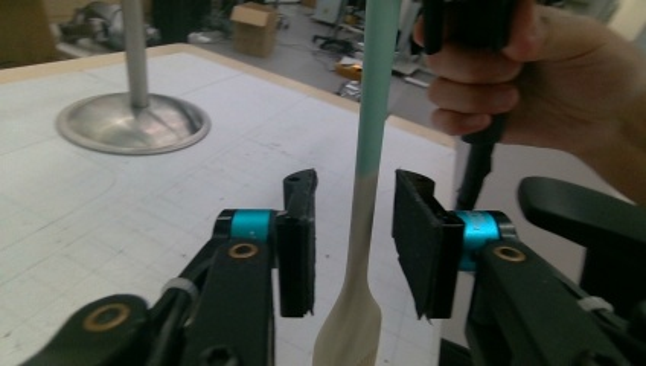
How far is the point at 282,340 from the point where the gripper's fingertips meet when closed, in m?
0.124

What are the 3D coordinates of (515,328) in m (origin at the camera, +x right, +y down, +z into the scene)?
(0.032, 0.024, 0.054)

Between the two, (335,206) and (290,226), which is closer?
(290,226)

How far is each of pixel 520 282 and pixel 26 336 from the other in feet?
0.742

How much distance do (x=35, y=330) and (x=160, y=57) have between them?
48.3cm

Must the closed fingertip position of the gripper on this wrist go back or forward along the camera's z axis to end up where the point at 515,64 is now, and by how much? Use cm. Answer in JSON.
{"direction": "forward", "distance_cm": 4.2}

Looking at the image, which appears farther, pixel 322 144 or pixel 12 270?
pixel 322 144

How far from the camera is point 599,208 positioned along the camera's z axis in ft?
1.024

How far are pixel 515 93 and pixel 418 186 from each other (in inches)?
4.40

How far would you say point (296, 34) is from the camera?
11.795ft

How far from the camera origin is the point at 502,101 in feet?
0.549

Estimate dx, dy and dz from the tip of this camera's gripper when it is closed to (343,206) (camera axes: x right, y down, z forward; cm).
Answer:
(1.0, 1.5, 20.4)

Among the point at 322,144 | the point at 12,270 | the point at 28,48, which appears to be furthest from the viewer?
the point at 28,48

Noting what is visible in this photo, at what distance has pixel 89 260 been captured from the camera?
8.36 inches

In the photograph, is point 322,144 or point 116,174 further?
point 322,144

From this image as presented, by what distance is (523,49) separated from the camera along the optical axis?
145 millimetres

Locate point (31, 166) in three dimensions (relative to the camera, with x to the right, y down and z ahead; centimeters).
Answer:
(-24.0, -1.3, 26.9)

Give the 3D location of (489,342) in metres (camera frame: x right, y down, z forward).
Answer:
(0.036, 0.034, 0.070)

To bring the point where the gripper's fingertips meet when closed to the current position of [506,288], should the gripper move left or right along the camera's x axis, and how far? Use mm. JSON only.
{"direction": "right", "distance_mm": 23}

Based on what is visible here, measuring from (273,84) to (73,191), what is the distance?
35.6 centimetres

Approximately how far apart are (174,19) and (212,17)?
571mm

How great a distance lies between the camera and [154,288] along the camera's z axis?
0.206 metres

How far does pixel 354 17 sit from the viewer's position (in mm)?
3537

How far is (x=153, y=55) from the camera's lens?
54.2 cm

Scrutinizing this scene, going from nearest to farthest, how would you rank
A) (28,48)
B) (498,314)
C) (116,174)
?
(498,314), (116,174), (28,48)

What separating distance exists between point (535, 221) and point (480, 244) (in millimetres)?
285

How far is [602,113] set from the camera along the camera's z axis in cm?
18.6
